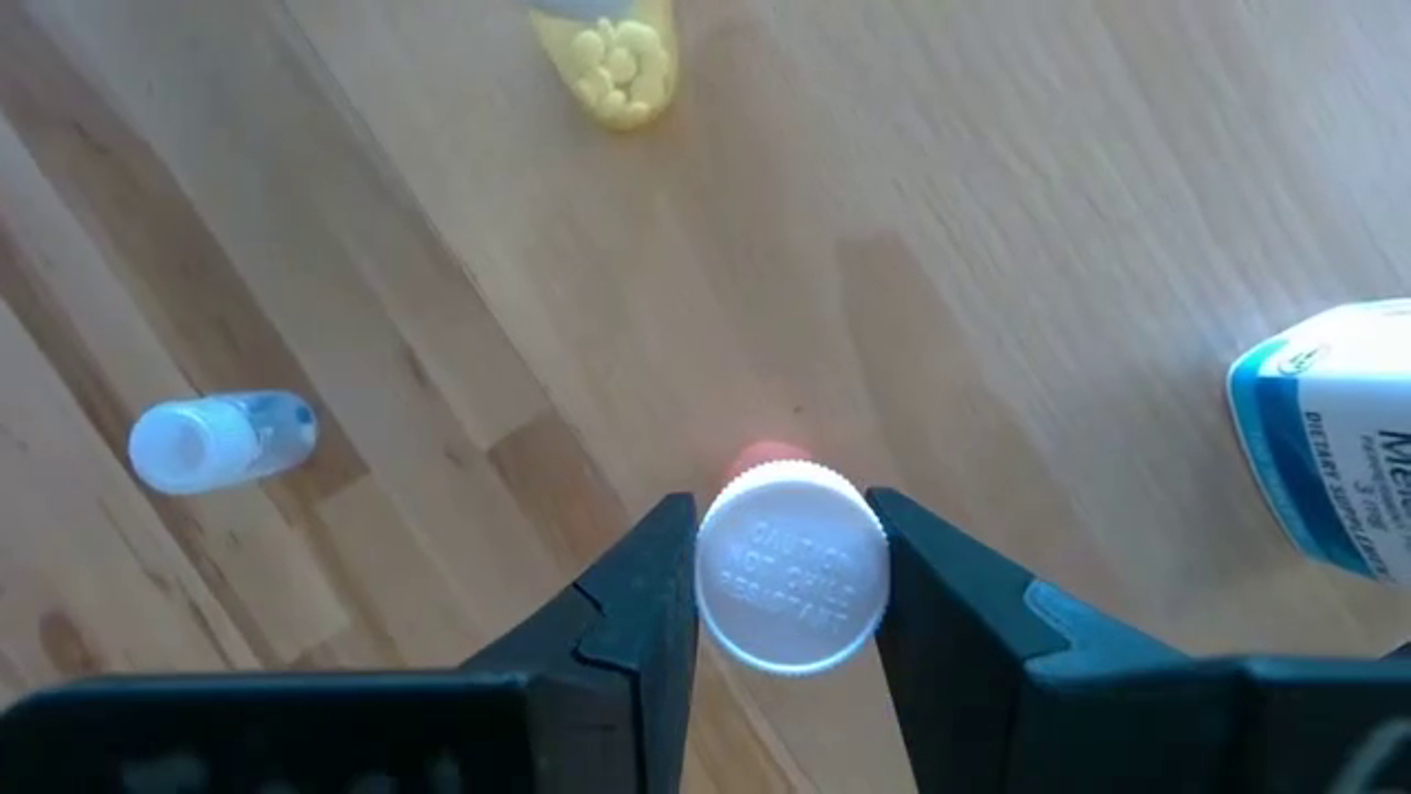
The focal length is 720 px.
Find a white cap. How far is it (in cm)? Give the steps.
Pixel: (790, 541)
Edges: (791, 462), (791, 673)
Apparent size = 673 - 462 = 211 px
Real size ≈ 2.7 cm
Depth = focal length · real size / apparent size = 720 · 2.7 / 211 = 9.2 cm
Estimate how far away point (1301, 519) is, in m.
0.145
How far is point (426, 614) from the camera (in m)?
0.303
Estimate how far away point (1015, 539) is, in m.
0.154
